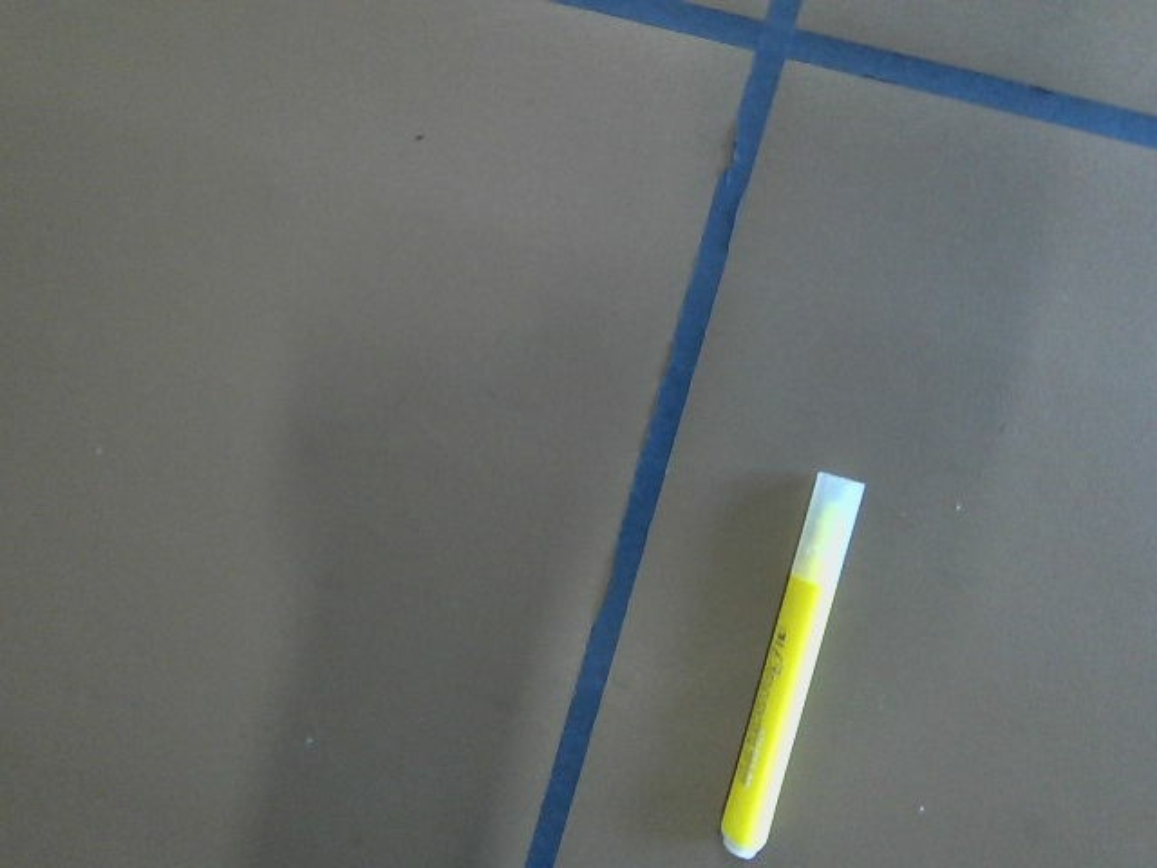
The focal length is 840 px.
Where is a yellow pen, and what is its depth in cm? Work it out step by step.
Pixel: (837, 496)
Edge pixels: (765, 660), (812, 673)
Span in the image = sqrt((812 - 765)^2 + (673 - 660)^2) = 49 px
Actual span: about 1.6 cm
Depth = focal length * actual span / span in the image = 840 * 1.6 / 49 = 27.4 cm
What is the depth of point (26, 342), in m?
0.307
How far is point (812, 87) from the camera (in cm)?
27.9
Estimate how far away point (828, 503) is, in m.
0.276
